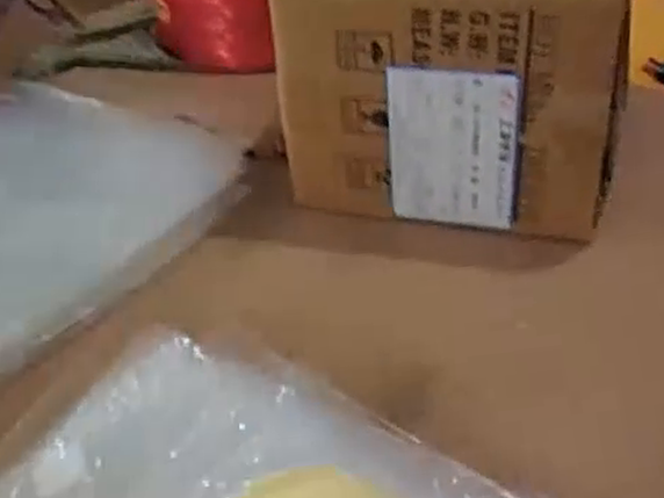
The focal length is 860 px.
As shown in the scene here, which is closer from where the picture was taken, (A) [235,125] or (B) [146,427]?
(B) [146,427]

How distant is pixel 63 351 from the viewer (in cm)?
68.0

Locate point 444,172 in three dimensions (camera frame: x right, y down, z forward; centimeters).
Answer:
(9.7, -6.7, 74.5)

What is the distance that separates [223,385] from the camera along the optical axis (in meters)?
0.624

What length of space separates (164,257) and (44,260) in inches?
5.63

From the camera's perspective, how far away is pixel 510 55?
0.651 meters

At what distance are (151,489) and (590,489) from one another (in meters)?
0.300

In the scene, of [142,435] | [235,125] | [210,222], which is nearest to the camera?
[142,435]

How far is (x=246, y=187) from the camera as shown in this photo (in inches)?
31.86

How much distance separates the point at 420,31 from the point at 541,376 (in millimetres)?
285

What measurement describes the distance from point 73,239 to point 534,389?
0.463 meters

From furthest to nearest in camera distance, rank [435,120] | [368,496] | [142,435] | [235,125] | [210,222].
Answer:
[235,125], [210,222], [435,120], [142,435], [368,496]

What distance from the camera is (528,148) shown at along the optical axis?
69.9 centimetres

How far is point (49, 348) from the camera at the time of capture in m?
0.682

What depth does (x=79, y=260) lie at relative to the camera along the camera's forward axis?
2.779 ft

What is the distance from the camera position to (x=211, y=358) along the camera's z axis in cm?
64.4

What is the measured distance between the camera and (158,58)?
3.478ft

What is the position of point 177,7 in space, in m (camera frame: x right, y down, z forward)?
(-0.183, -0.285, 1.003)

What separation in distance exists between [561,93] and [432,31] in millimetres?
110

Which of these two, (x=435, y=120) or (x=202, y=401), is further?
(x=435, y=120)

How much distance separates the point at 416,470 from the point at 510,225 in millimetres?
271

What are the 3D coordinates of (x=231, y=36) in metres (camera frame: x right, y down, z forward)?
(-0.122, -0.258, 1.032)
